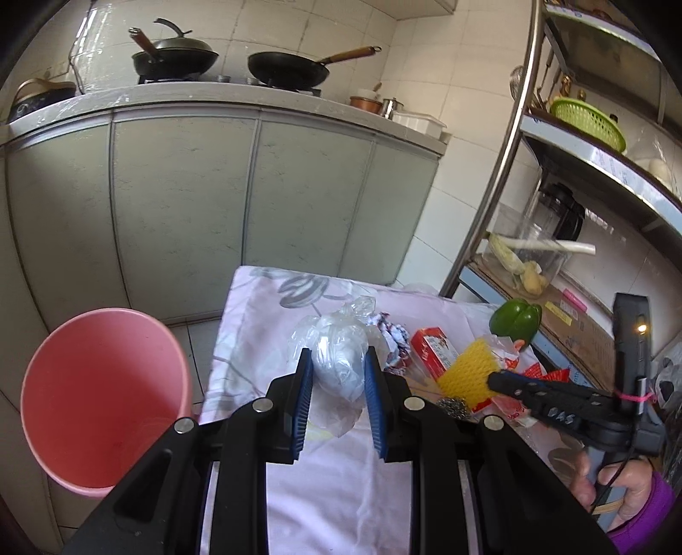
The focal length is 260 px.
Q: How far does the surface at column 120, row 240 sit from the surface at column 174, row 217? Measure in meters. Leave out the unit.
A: 0.173
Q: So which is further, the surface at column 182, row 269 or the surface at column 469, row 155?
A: surface at column 469, row 155
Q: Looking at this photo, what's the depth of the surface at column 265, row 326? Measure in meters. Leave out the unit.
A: 0.301
